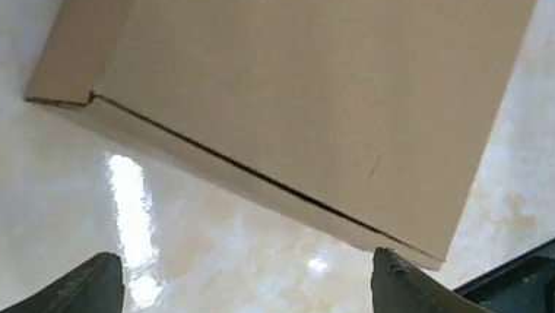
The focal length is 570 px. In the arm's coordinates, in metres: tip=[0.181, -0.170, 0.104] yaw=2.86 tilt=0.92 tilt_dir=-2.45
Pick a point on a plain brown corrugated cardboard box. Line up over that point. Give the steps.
Plain brown corrugated cardboard box: pixel (294, 15)
Spot straight below the gripper: (106, 210)
Error right in the image ≈ 0.043 m
Error up in the image ≈ 0.070 m
Image right, in the arm's axes = (cos(yaw), sin(yaw)) = (cos(2.86), sin(2.86)) = (-0.961, 0.278)
Image up, in the arm's axes = (-sin(yaw), cos(yaw)) = (-0.278, -0.961)
Move = error right × image right + error up × image up = 0.043 × (-0.961, 0.278) + 0.070 × (-0.278, -0.961) = (-0.061, -0.055) m
Goal = tip + move = (0.181, -0.170) + (-0.061, -0.055) = (0.120, -0.225) m
Distance to move = √((-0.061)² + (-0.055)²) = 0.082 m
Lined up before the move (within 0.02 m)? 0.082 ≥ 0.02, so no
